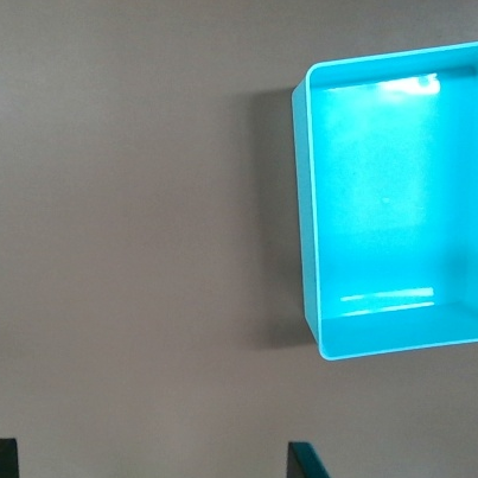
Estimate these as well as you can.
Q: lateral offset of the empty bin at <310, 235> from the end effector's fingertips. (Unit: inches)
right: 6.1 inches

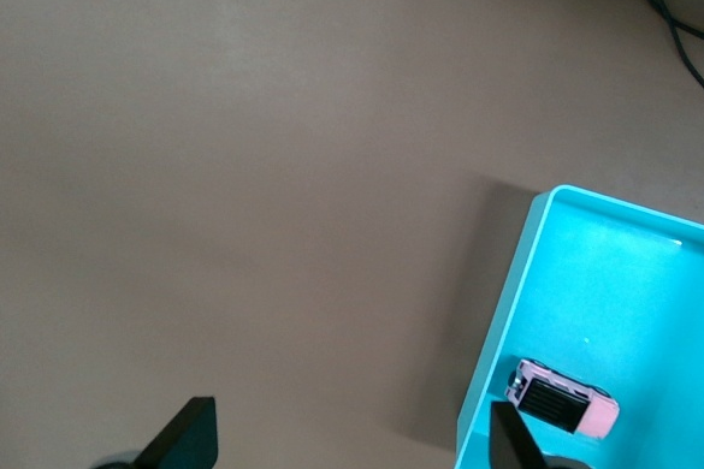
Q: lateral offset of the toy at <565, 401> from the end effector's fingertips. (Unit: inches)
right: 8.3 inches

